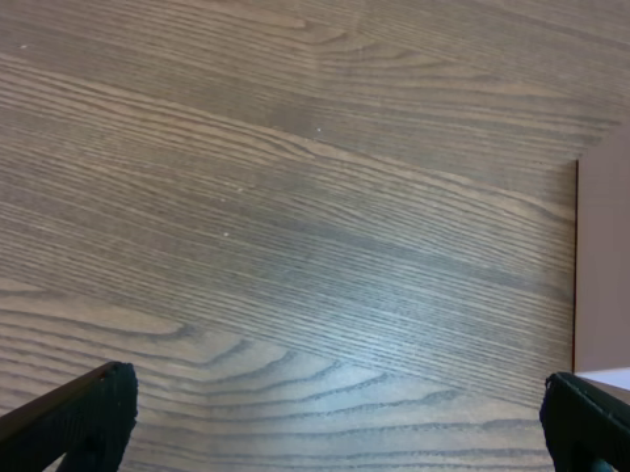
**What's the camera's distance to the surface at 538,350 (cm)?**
29.0

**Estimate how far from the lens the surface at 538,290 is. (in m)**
0.306

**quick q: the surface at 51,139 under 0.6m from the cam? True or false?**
True.

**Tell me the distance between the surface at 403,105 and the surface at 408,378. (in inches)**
8.7

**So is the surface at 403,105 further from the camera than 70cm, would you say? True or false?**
False.

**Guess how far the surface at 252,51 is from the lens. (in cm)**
36.3

